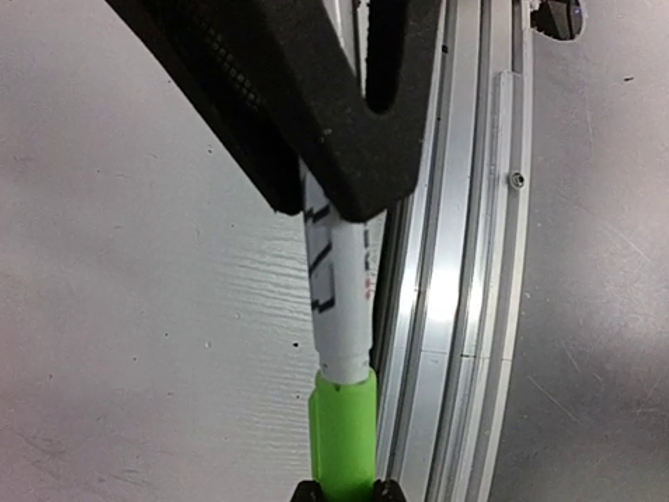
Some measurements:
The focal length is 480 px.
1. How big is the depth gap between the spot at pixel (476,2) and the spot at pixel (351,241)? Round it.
About 25 centimetres
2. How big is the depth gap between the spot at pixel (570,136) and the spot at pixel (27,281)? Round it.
About 10 centimetres
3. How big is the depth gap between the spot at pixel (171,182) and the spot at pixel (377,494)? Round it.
About 18 centimetres
